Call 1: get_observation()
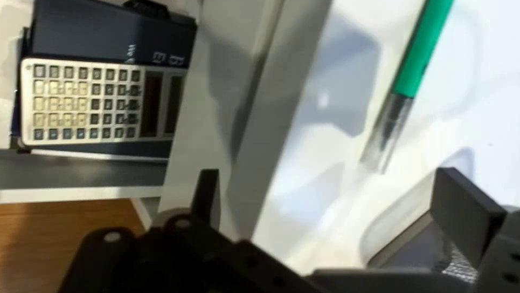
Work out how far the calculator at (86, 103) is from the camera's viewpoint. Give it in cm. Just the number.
32.4
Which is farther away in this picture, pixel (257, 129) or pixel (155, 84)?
pixel (155, 84)
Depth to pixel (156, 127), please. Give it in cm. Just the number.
36.6
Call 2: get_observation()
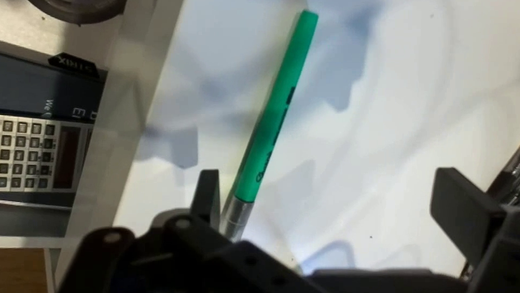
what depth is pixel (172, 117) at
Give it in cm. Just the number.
16.6
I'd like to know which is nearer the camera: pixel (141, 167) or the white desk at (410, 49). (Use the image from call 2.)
pixel (141, 167)
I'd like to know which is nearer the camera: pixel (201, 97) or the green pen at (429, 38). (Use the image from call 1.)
green pen at (429, 38)
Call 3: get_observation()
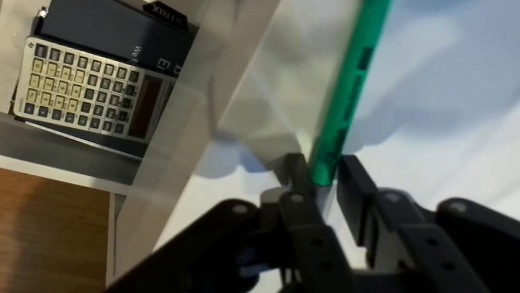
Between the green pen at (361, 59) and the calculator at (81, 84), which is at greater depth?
calculator
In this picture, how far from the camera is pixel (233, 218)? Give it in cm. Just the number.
11.6
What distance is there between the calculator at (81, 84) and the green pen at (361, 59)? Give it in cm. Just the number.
26.3
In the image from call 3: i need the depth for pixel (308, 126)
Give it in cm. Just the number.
16.2
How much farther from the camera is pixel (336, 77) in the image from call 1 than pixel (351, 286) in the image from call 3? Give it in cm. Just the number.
9.0
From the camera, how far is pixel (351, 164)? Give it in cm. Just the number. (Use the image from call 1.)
20.3
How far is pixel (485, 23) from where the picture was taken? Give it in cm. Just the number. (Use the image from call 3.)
16.2
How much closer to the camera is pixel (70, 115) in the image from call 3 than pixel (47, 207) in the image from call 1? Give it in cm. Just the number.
54.5
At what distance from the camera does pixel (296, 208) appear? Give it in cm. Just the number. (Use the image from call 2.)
22.8
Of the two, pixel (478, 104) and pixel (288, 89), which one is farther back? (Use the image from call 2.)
pixel (478, 104)
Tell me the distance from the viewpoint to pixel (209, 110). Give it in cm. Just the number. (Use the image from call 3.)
16.6
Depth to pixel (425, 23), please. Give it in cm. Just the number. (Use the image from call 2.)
21.9
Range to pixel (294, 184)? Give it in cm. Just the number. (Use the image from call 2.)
21.9
